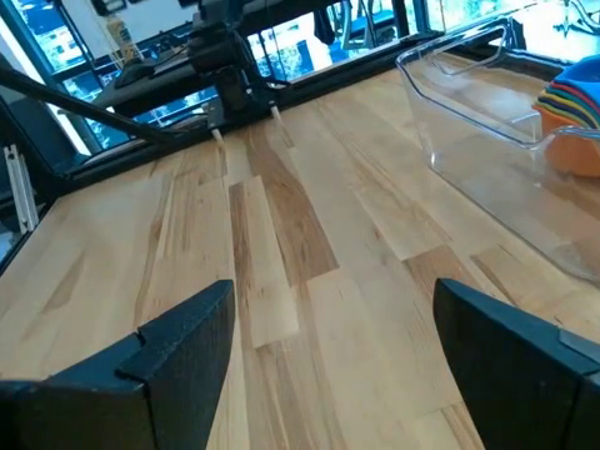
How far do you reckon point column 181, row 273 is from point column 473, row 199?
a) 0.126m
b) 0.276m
b
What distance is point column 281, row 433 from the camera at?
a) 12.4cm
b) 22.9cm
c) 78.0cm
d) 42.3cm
b
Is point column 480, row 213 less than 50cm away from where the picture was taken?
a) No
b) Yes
b
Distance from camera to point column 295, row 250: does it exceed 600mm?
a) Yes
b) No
b
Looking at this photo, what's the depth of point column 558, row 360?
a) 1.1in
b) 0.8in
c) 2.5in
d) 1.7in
c
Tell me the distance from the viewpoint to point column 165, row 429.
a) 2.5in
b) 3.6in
a
